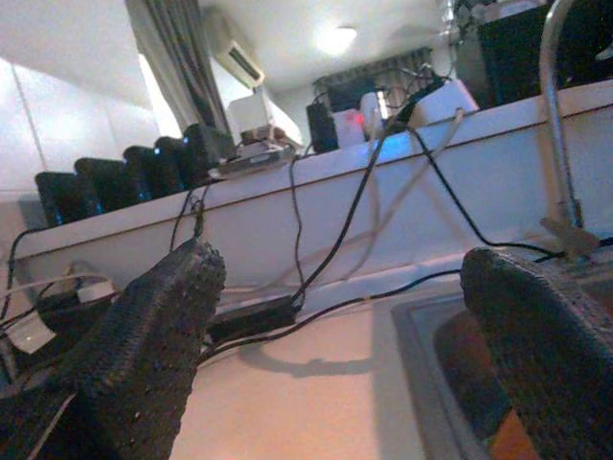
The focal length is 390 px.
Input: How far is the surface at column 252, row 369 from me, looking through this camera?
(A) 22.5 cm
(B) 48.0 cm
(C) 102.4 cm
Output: B
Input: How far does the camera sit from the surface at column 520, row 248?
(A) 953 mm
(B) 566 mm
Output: B
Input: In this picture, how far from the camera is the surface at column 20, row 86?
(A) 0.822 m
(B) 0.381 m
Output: A
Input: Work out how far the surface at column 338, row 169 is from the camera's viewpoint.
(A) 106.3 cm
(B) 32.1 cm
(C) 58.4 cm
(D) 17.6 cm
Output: C
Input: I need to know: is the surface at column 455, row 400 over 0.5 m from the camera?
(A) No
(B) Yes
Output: A
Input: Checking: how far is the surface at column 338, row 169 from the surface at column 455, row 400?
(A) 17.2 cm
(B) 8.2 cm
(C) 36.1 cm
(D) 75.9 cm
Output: C
